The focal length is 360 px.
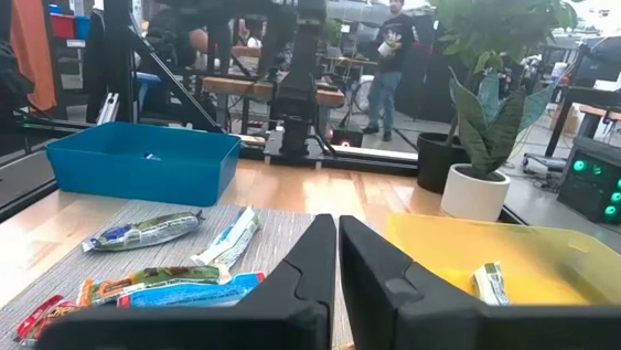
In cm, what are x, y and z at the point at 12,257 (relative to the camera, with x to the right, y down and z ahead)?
(-31.0, 8.6, 36.4)

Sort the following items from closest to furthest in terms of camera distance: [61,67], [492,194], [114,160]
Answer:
[114,160]
[492,194]
[61,67]

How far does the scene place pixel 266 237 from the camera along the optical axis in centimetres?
46.2

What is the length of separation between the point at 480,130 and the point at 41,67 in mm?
3879

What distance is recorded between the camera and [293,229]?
49.4cm

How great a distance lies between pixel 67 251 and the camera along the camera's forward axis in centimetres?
38.6

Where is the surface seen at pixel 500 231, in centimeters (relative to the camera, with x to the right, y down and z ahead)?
(22.8, 6.8, 43.0)

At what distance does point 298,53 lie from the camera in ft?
2.258

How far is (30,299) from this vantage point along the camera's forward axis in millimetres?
312

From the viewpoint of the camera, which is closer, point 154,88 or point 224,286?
point 224,286

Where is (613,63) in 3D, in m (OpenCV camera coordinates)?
(2.638, -0.969, 3.119)

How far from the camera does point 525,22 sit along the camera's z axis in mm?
565

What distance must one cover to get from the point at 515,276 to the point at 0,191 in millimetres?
699

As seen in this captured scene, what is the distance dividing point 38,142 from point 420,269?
0.931 meters

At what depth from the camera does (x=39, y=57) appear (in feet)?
10.348

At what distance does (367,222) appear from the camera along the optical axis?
0.542 m

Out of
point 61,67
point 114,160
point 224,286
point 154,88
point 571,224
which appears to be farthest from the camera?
point 61,67

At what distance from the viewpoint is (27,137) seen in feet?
2.484

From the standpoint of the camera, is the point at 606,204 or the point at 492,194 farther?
the point at 606,204

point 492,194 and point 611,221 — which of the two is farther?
point 611,221

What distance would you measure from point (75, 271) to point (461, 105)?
0.559m

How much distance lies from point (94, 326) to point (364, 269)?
55 millimetres

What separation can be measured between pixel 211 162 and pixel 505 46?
0.550 meters
